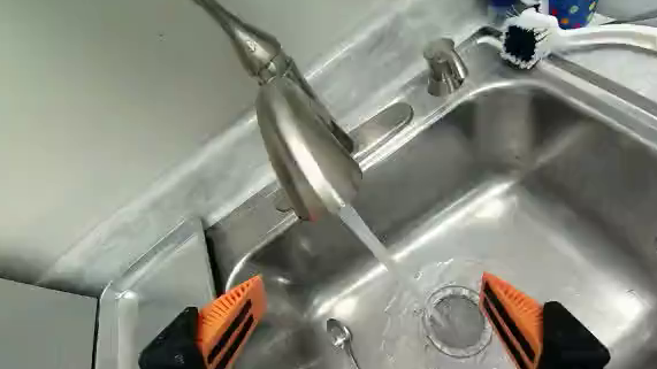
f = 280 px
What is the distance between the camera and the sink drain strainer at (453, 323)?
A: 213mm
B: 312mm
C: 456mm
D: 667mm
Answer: C
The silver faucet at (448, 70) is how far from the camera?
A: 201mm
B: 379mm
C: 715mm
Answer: B
